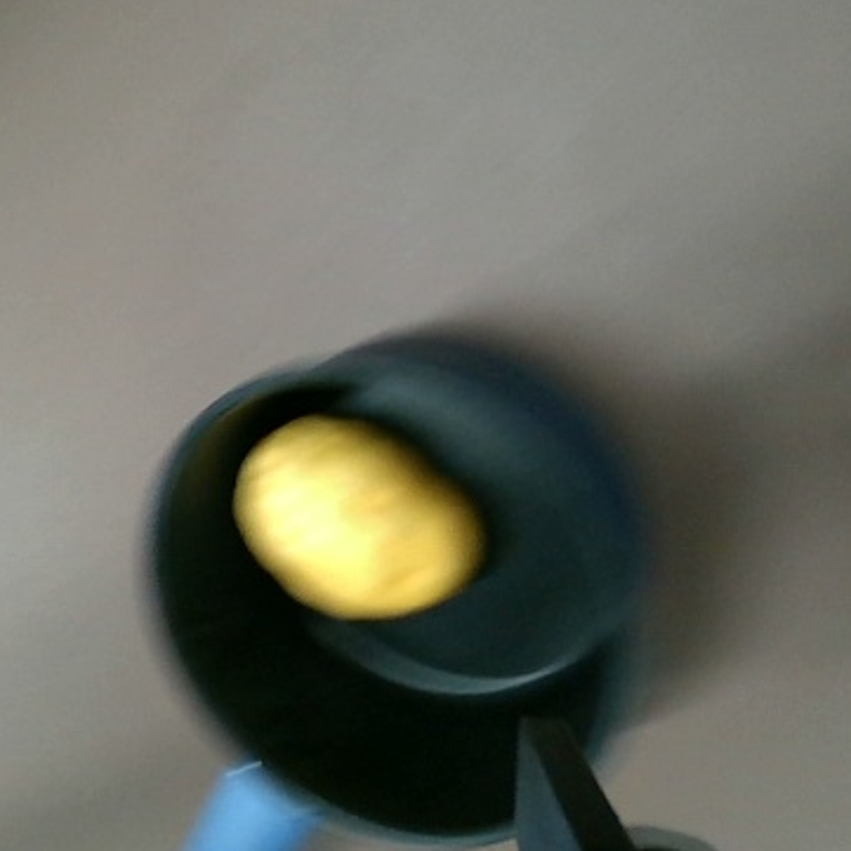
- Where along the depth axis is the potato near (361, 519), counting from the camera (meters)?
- Along the camera's viewing axis, the potato near (361, 519) is 0.329 meters out.
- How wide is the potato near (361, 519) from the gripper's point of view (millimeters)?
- The true width of the potato near (361, 519) is 87 millimeters.
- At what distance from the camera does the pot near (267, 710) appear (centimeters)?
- The pot near (267, 710) lies at roughly 36.3 centimeters from the camera.
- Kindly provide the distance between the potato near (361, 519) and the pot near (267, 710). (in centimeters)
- The potato near (361, 519) and the pot near (267, 710) are 9.5 centimeters apart.
